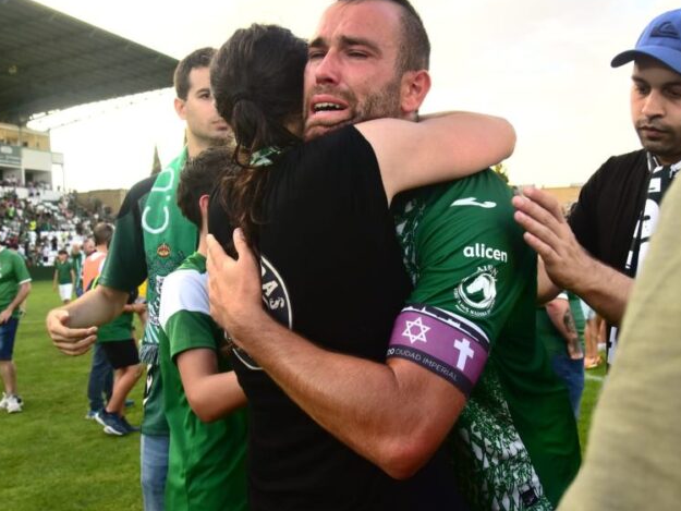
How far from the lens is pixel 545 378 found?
1909mm

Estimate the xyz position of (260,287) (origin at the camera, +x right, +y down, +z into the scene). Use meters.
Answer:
(-0.19, 0.07, 1.64)

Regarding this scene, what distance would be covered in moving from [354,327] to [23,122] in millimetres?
62350

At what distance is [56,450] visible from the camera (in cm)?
717

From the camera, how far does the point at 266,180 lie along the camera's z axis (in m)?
1.67

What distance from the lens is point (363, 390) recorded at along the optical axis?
53.8 inches

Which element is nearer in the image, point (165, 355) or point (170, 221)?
point (165, 355)

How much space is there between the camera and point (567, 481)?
1832mm

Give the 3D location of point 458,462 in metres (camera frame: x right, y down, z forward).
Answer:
(0.29, 0.51, 1.72)

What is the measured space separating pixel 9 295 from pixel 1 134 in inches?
2096

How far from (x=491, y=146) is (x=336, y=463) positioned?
2.79ft

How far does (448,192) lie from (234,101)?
0.61 m

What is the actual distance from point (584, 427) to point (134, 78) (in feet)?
149

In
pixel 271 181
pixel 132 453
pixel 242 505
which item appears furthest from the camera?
pixel 132 453

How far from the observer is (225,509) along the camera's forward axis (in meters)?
2.46

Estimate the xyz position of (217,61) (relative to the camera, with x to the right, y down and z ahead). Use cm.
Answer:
(-33, -52, 190)

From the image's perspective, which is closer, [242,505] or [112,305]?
[242,505]

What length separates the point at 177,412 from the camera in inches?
105

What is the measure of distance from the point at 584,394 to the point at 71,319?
6.99 meters

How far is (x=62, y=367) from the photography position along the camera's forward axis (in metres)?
11.7

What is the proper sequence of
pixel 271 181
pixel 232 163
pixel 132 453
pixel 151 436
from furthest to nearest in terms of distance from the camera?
1. pixel 132 453
2. pixel 151 436
3. pixel 232 163
4. pixel 271 181

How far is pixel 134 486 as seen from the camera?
19.6ft

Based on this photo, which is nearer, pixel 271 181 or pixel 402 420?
pixel 402 420
